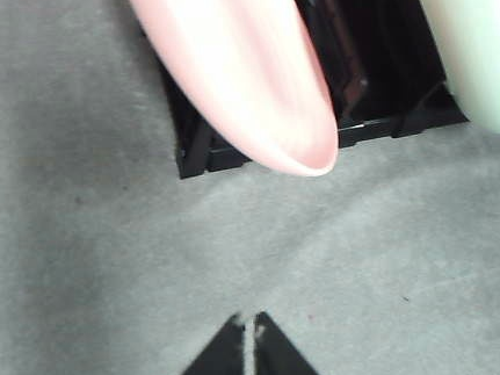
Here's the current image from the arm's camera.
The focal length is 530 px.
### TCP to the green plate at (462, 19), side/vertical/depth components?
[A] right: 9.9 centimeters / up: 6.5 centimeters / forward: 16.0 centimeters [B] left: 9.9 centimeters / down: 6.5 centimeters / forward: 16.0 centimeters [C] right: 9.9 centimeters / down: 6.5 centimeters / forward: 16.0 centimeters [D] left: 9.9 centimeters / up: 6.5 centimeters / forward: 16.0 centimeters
[A] right: 9.9 centimeters / up: 6.5 centimeters / forward: 16.0 centimeters

